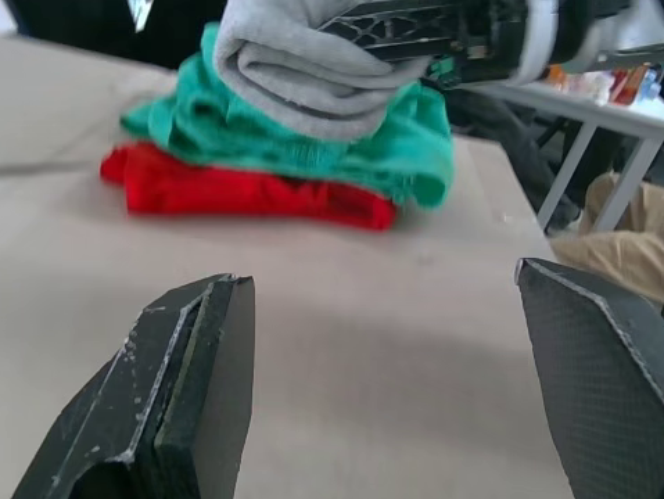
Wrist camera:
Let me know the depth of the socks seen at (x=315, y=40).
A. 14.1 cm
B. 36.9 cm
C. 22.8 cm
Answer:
C
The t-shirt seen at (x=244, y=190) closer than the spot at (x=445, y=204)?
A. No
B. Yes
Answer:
B
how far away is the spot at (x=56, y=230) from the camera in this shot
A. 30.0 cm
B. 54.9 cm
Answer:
A
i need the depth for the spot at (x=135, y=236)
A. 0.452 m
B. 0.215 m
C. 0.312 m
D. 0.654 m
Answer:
C
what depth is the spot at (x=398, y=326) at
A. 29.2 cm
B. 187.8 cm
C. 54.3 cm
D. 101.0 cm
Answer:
A
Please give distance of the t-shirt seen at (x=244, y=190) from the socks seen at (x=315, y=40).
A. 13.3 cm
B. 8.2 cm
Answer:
A
